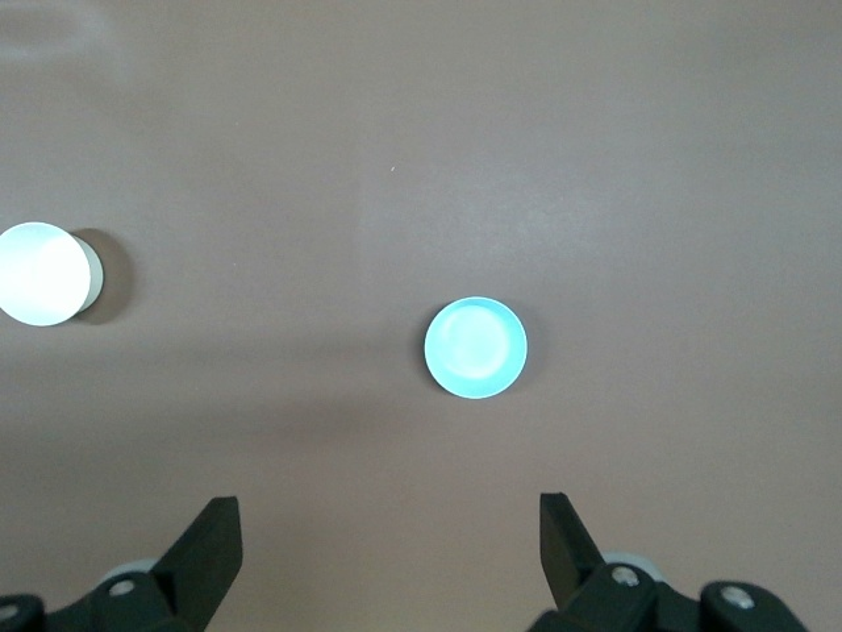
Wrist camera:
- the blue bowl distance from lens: 63 cm
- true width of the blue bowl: 12 cm
